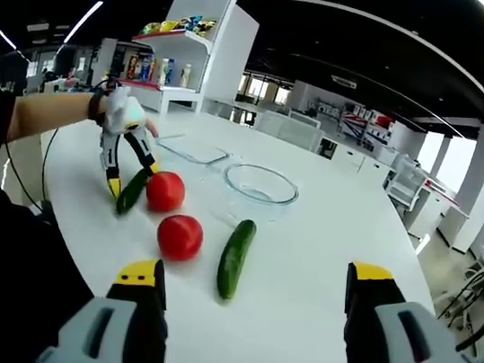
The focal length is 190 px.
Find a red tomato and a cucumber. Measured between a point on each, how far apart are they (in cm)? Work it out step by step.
Red tomato: pixel (180, 231), depth ≈ 22.4 cm
Cucumber: pixel (233, 253), depth ≈ 24.5 cm
Difference across the image ≈ 7.7 cm
Depth difference = 24.5 - 22.4 = 2.1 cm
Total distance = √(difference across the image² + depth difference²) = √(7.7² + 2.1²) = 8.0 cm
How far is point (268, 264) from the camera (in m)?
0.279
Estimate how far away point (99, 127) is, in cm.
56.1
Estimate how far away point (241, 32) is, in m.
2.715
